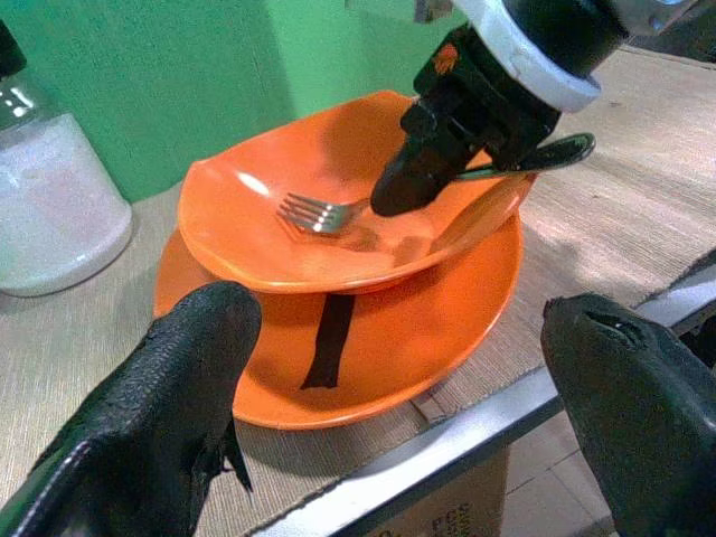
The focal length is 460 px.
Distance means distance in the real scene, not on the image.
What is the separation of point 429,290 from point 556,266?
0.07 metres

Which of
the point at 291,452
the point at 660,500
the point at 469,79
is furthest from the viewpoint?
the point at 291,452

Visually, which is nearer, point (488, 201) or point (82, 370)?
point (488, 201)

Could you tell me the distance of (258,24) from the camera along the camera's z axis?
0.37 metres

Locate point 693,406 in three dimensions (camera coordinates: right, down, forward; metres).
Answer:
(0.044, 0.018, 0.060)

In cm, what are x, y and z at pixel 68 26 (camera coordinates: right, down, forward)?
(-20.5, -17.0, 31.8)

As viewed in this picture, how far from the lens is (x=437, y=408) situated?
19.8 cm

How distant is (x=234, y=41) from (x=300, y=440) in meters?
0.32

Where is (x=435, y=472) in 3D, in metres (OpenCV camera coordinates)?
(0.030, 0.083, 0.185)

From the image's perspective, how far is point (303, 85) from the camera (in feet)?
1.35

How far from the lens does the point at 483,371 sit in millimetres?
207

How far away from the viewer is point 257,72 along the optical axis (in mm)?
387

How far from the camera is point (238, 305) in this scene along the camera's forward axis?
3.56 inches

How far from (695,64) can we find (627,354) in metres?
0.47

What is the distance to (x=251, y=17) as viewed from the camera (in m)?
0.36

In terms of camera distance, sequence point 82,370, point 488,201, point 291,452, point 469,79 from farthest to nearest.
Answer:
point 82,370
point 488,201
point 291,452
point 469,79

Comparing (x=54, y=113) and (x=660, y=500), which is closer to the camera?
(x=660, y=500)

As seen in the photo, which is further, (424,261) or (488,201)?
(488,201)

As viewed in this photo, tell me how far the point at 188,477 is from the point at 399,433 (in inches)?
5.43

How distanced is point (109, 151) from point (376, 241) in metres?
0.25

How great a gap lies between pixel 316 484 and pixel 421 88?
0.17 meters

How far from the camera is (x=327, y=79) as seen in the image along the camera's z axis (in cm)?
41.7

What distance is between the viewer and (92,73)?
0.34m
